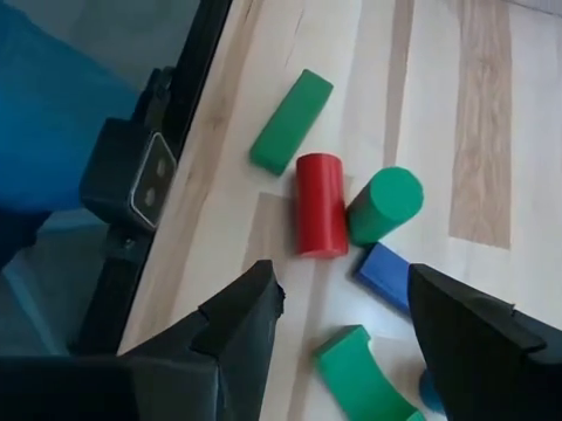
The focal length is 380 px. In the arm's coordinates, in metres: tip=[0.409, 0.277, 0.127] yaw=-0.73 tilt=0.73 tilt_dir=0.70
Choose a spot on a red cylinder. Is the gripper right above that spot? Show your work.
Red cylinder: at (321, 205)
Spot straight below the gripper: (300, 318)
Gap right in the picture ≈ 0.008 m
Gap up in the picture ≈ 0.061 m
Picture right, in the arm's axes = (cos(yaw), sin(yaw)) = (cos(-0.73), sin(-0.73)) = (0.745, -0.667)
Picture up, in the arm's axes = (-sin(yaw), cos(yaw)) = (0.667, 0.745)
Move = gap right · picture right + gap up · picture up = 0.008 · (0.745, -0.667) + 0.061 · (0.667, 0.745) = (0.047, 0.040) m
Target = tip + move = (0.409, 0.277) + (0.047, 0.040) = (0.456, 0.317) m
Length of the move = √(0.047² + 0.040²) = 0.062 m
Lined up (within 0.02 m)? 0.062 ≥ 0.02, so no
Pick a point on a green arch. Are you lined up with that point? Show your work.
Green arch: at (361, 368)
Spot straight below the gripper: (300, 318)
Gap right in the picture ≈ 0.034 m
Gap up in the picture ≈ -0.027 m
Picture right, in the arm's axes = (cos(yaw), sin(yaw)) = (cos(-0.73), sin(-0.73)) = (0.745, -0.667)
Picture up, in the arm's axes = (-sin(yaw), cos(yaw)) = (0.667, 0.745)
Move = gap right · picture right + gap up · picture up = 0.034 · (0.745, -0.667) + (-0.027) · (0.667, 0.745) = (0.007, -0.043) m
Target = tip + move = (0.409, 0.277) + (0.007, -0.043) = (0.416, 0.234) m
Length of the move = √(0.007² + (-0.043)²) = 0.044 m
Lined up (within 0.02 m)? 0.044 ≥ 0.02, so no
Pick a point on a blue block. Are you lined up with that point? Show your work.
Blue block: at (389, 277)
Spot straight below the gripper: (300, 318)
Gap right in the picture ≈ 0.052 m
Gap up in the picture ≈ 0.023 m
Picture right, in the arm's axes = (cos(yaw), sin(yaw)) = (cos(-0.73), sin(-0.73)) = (0.745, -0.667)
Picture up, in the arm's axes = (-sin(yaw), cos(yaw)) = (0.667, 0.745)
Move = gap right · picture right + gap up · picture up = 0.052 · (0.745, -0.667) + 0.023 · (0.667, 0.745) = (0.054, -0.018) m
Target = tip + move = (0.409, 0.277) + (0.054, -0.018) = (0.463, 0.259) m
Length of the move = √(0.054² + (-0.018)²) = 0.057 m
Lined up (within 0.02 m)? 0.057 ≥ 0.02, so no
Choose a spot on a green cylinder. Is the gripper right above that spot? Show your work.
Green cylinder: at (384, 205)
Spot straight below the gripper: (300, 318)
Gap right in the picture ≈ 0.035 m
Gap up in the picture ≈ 0.050 m
Picture right, in the arm's axes = (cos(yaw), sin(yaw)) = (cos(-0.73), sin(-0.73)) = (0.745, -0.667)
Picture up, in the arm's axes = (-sin(yaw), cos(yaw)) = (0.667, 0.745)
Move = gap right · picture right + gap up · picture up = 0.035 · (0.745, -0.667) + 0.050 · (0.667, 0.745) = (0.059, 0.014) m
Target = tip + move = (0.409, 0.277) + (0.059, 0.014) = (0.468, 0.291) m
Length of the move = √(0.059² + 0.014²) = 0.061 m
Lined up (within 0.02 m)? 0.061 ≥ 0.02, so no
